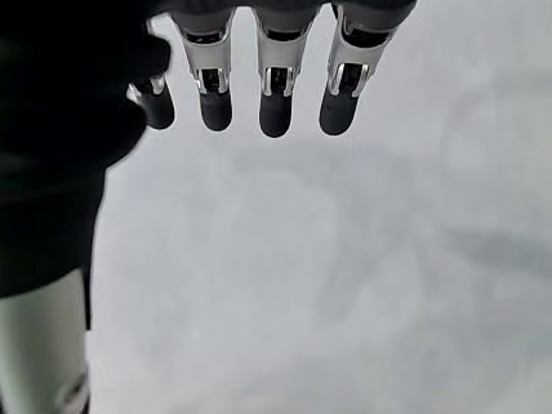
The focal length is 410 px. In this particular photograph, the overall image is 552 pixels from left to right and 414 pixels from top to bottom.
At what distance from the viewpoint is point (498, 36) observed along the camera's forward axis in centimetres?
28.9

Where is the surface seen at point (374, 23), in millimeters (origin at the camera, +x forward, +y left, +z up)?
(103, -23, 44)

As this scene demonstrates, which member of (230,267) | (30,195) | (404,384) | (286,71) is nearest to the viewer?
(30,195)

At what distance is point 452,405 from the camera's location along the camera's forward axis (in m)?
0.324

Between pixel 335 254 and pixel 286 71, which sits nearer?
pixel 286 71

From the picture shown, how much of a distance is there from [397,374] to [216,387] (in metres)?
0.135

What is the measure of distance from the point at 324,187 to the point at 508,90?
5.98 inches

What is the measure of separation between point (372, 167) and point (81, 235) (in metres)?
0.226

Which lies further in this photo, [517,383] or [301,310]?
[517,383]

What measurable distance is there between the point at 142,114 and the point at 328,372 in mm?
253

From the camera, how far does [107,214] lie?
0.209 meters

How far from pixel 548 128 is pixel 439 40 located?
11.6 cm

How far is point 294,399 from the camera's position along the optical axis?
0.270 m

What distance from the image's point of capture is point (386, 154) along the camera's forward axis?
0.269 meters

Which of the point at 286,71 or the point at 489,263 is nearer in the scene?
the point at 286,71

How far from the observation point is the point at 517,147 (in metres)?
0.309

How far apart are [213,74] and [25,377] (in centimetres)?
11.1

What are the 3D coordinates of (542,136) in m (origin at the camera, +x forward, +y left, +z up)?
(0.316, -0.192, 0.051)

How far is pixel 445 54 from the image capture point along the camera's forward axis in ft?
0.902

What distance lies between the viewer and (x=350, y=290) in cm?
27.4

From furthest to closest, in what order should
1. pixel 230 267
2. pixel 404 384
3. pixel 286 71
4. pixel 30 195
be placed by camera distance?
pixel 404 384, pixel 230 267, pixel 286 71, pixel 30 195

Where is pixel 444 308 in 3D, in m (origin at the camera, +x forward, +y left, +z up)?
(0.306, -0.122, -0.074)

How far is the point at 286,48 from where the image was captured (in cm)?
13.6
